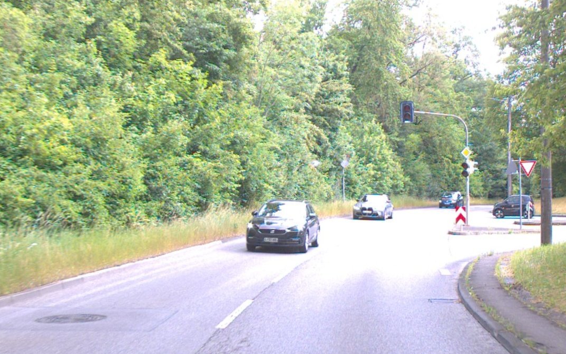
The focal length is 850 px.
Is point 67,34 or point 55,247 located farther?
point 67,34

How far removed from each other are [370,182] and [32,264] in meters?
49.9

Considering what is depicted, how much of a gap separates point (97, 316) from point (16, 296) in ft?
5.25

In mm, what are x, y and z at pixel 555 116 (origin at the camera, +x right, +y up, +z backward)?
(5819, 1227, -17933)

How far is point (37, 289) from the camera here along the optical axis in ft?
44.5

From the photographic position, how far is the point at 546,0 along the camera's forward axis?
15136 millimetres

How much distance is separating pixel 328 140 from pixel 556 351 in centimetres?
4699

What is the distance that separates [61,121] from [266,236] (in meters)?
7.51

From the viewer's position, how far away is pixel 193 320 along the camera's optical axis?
36.2 ft

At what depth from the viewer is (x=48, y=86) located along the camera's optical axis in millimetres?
19689

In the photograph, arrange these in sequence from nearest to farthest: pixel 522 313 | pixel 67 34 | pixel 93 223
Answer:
pixel 522 313, pixel 93 223, pixel 67 34

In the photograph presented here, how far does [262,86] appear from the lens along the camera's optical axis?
4418cm

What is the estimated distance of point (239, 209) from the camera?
34751 millimetres

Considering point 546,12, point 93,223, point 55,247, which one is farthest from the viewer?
point 93,223

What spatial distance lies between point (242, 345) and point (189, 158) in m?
18.8

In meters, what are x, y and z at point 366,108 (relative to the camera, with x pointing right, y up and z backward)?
(7.81, 6.06, -79.58)

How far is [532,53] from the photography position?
18.1 metres

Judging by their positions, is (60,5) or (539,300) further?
(60,5)

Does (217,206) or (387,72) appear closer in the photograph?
(217,206)

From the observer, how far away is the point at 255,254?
23.8m

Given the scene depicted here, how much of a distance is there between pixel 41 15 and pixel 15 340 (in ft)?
57.6

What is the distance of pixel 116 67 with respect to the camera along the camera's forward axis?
89.2ft

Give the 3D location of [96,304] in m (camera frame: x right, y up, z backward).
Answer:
(-2.75, -1.78, -12.66)
